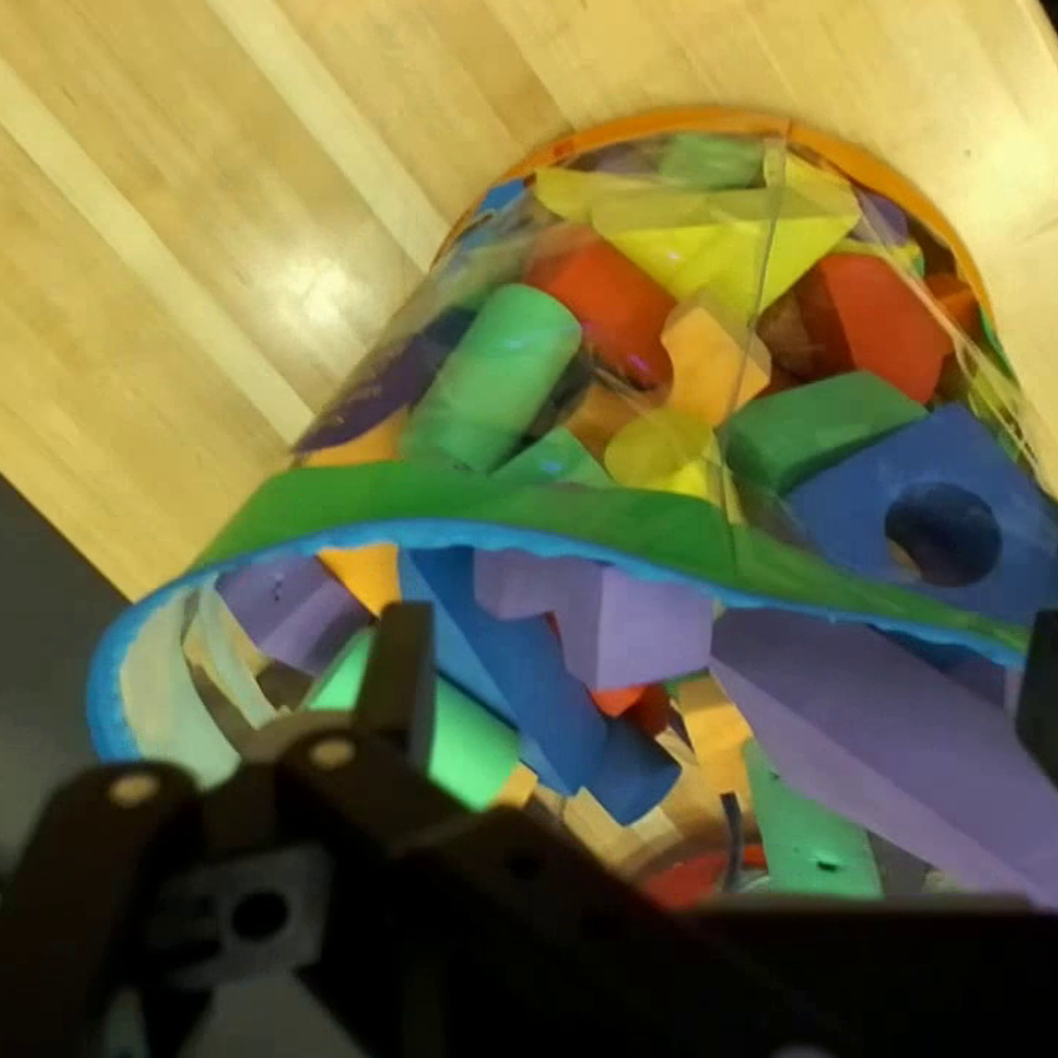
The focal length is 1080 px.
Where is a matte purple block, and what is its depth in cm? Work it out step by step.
Location: (634, 622)
Endpoints: (559, 627), (710, 627)
Size in the image = 710 - 559 = 151 px
True size ~ 4.2 cm
Distance = focal length * true size / size in the image = 1080 * 4.2 / 151 = 30.0 cm
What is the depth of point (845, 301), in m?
0.425
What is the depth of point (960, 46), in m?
0.448
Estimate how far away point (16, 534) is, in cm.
202.7
